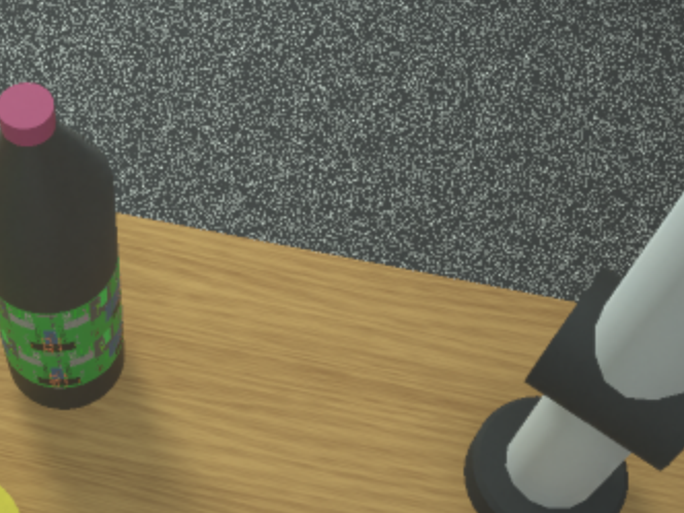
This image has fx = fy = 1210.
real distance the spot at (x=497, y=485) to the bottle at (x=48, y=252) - 35.9 cm
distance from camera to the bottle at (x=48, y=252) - 67.1 cm
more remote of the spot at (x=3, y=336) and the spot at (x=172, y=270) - the spot at (x=172, y=270)
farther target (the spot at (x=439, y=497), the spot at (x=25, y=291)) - the spot at (x=439, y=497)
